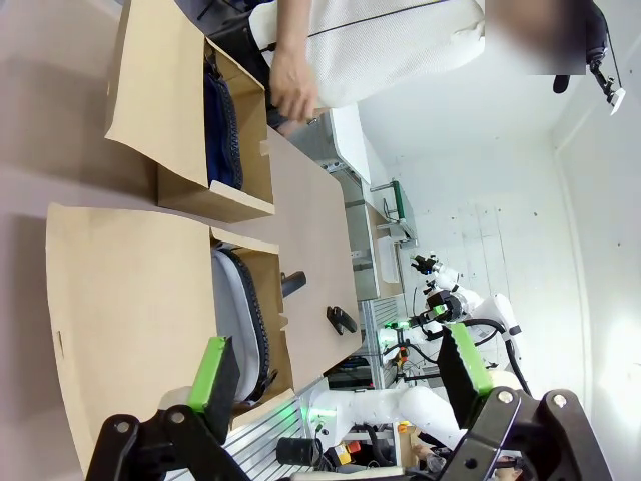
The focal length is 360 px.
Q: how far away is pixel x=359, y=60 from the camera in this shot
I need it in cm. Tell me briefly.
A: The depth of pixel x=359, y=60 is 74 cm.
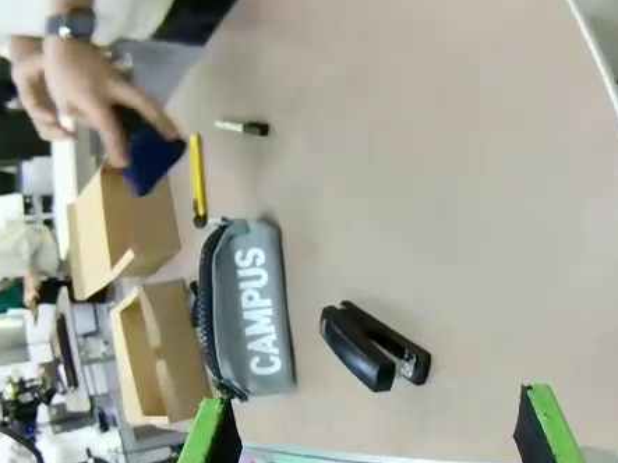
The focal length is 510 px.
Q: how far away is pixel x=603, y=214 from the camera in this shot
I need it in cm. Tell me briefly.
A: The depth of pixel x=603, y=214 is 29 cm.
